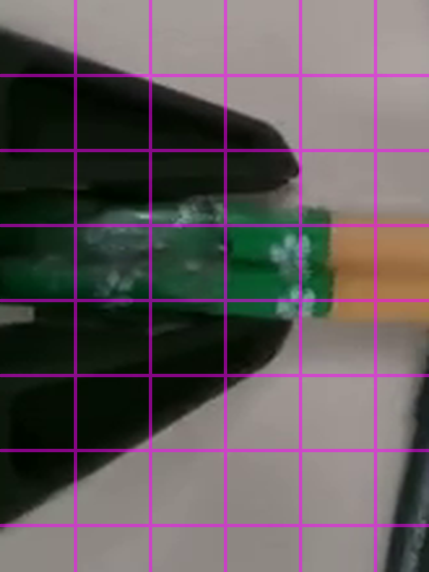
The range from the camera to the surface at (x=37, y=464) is 9cm.
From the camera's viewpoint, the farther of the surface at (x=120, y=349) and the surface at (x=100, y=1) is the surface at (x=100, y=1).
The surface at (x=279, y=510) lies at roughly 13cm from the camera.
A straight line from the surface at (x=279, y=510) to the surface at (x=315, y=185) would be 5cm long.
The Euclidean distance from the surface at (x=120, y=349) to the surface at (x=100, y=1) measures 5cm.
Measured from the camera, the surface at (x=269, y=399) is 13cm away.
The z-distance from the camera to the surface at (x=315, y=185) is 12cm.
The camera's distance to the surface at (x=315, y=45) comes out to 12cm.
